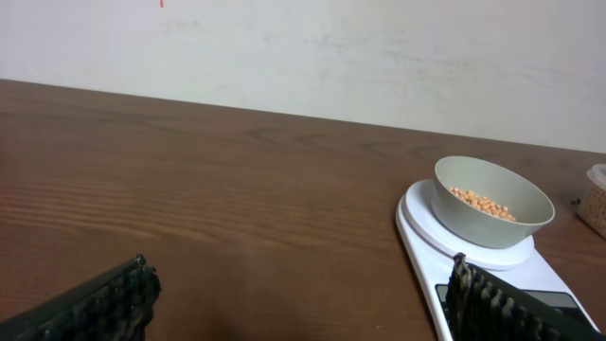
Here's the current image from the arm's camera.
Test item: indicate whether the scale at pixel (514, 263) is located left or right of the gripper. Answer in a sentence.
I'd say right.
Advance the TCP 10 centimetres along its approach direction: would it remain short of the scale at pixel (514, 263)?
yep
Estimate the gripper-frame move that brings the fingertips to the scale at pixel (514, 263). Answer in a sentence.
It's 20.7 centimetres to the right, 14.3 centimetres down and 16.0 centimetres forward in the gripper's frame.
